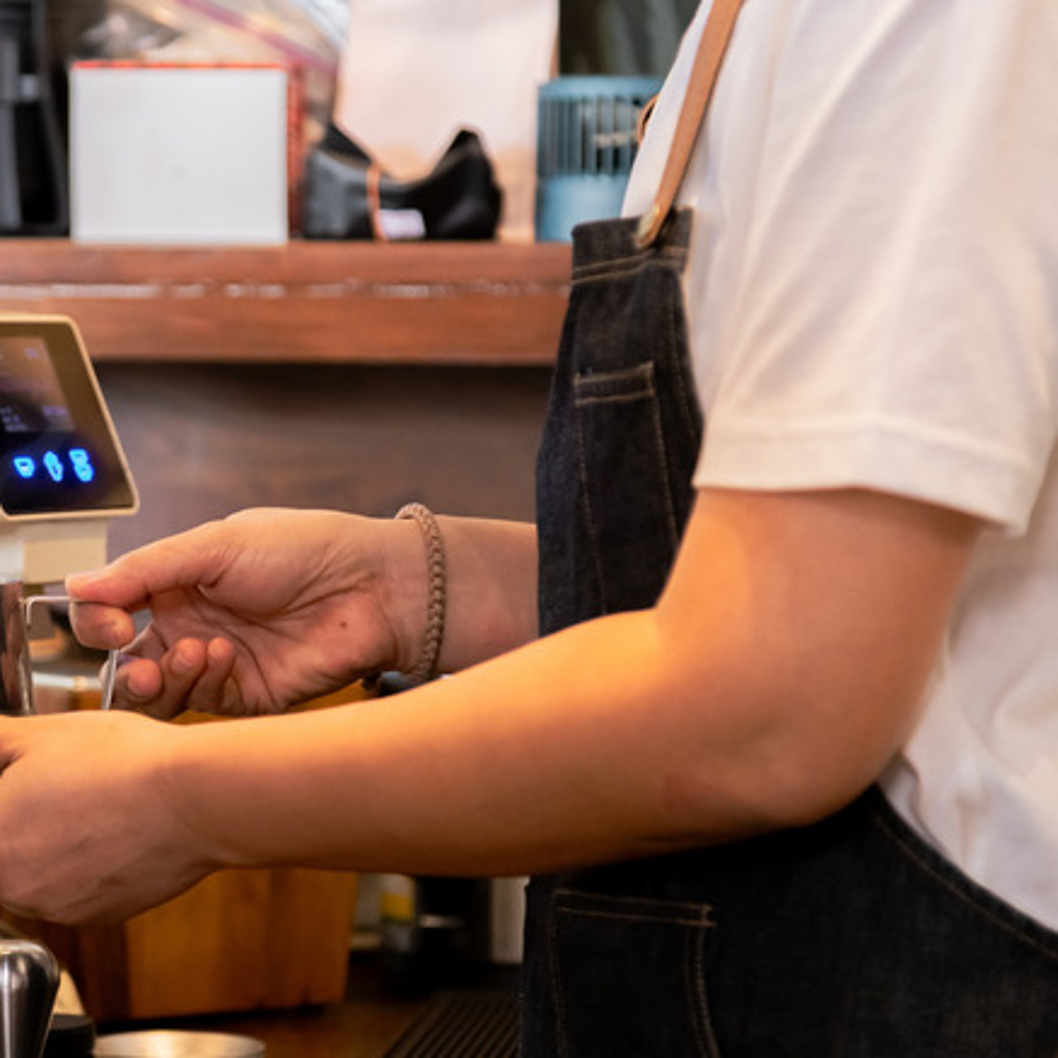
Find the depth of the silver bracelet at (436, 590).
[a] 0.35 meters
[b] 0.74 meters
[c] 1.60 meters
=> [c] 1.60 meters
Give me the direct distance from the blue container at (585, 148) to the white box at (179, 153).
[a] 0.27 meters
[b] 0.50 meters
=> [a] 0.27 meters
Range to the blue container at (585, 148)?
[a] 1.34 meters
[b] 2.26 meters
[c] 6.42 meters
[d] 3.81 meters
=> [b] 2.26 meters
